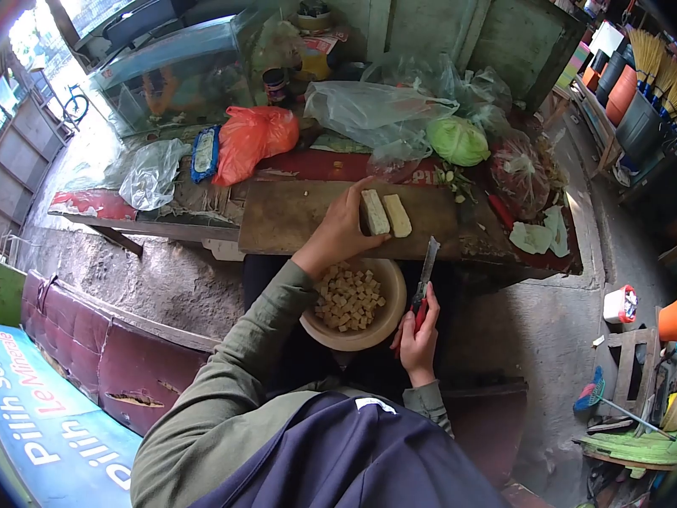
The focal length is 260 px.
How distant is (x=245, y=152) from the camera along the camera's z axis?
0.487 meters

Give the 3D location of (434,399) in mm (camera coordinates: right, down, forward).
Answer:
(166, 252, 377)

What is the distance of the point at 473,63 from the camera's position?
60.0 centimetres

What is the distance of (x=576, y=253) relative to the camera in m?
0.499

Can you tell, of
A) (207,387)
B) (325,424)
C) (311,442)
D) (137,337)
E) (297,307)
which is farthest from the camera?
(137,337)

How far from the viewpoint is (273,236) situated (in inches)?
18.33

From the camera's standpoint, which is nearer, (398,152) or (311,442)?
(311,442)

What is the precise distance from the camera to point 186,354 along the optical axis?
0.670m

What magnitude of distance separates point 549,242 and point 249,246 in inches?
27.31

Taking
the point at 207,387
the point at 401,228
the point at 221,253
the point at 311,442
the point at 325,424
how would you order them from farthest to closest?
1. the point at 221,253
2. the point at 401,228
3. the point at 207,387
4. the point at 325,424
5. the point at 311,442

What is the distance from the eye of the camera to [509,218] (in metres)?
0.506

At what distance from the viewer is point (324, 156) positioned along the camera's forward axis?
558mm

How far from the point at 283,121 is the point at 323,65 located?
30.8 cm

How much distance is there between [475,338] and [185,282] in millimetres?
1449

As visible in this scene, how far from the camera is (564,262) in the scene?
0.487 meters

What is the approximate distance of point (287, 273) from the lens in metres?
0.396

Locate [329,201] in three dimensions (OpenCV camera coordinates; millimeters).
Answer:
(-17, -100, 486)

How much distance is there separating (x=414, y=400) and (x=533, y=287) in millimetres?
1202

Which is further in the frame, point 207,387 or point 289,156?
point 289,156

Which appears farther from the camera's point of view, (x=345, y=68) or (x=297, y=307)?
(x=345, y=68)

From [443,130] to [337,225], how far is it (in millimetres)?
338

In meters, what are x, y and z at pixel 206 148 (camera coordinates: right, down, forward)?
(-0.310, -0.249, 0.519)

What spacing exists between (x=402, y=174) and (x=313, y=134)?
23.3cm
